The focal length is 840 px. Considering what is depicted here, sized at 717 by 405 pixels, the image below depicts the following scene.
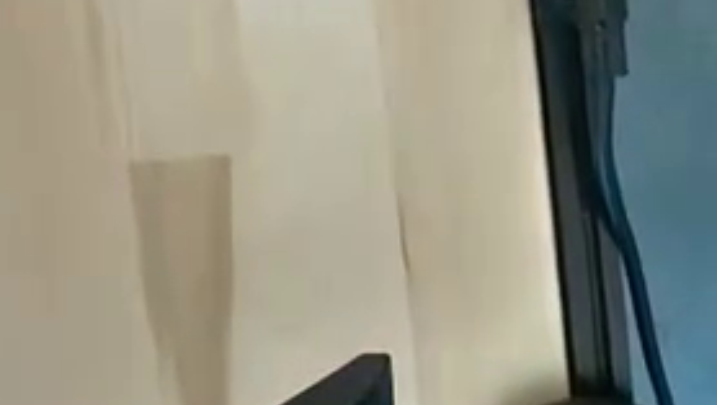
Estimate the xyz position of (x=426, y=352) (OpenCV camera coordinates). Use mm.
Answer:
(24, 50, 281)

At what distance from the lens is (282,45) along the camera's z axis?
28.3 cm

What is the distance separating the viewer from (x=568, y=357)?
281 mm

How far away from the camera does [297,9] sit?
284 millimetres

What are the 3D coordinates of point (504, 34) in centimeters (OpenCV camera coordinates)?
(5.0, -5.6, 28.1)

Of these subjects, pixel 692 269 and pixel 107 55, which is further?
pixel 692 269

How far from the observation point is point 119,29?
0.283 m

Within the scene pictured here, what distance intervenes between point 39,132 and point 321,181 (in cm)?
8.6

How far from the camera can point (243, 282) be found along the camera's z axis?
0.925 ft

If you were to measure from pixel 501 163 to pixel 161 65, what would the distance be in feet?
0.369

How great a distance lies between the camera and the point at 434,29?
282mm

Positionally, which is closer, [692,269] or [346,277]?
[346,277]

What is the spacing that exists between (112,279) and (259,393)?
2.29 inches

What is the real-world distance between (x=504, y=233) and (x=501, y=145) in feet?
0.097

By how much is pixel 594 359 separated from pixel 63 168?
0.183m

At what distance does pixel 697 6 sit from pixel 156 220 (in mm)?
1052

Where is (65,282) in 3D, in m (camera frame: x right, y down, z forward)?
(-0.089, 0.026, 0.283)

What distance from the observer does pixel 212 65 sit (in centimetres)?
28.3

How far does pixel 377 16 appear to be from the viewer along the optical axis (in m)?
0.284

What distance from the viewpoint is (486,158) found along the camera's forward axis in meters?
0.280
